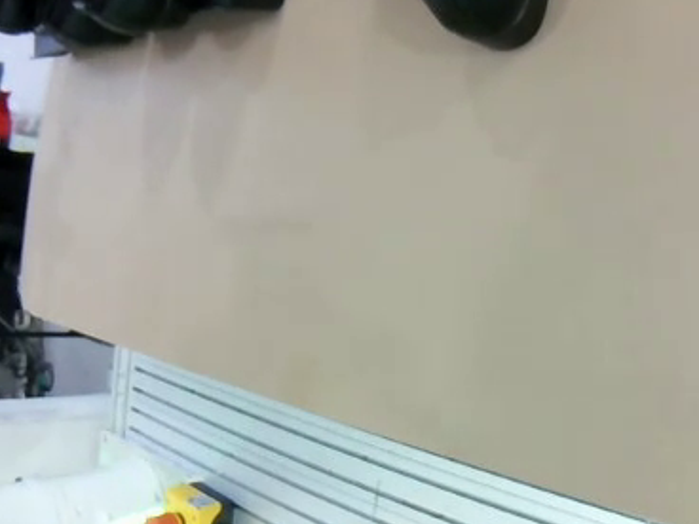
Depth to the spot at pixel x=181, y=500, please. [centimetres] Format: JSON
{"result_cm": 80.3}
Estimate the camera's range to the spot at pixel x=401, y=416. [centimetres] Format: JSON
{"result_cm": 49.6}
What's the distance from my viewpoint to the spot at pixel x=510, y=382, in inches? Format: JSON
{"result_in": 17.4}
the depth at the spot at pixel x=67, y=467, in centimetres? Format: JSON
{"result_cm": 194.8}
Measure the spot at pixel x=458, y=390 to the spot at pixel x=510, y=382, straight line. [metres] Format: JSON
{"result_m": 0.040}
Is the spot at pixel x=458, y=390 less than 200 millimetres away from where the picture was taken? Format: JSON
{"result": false}
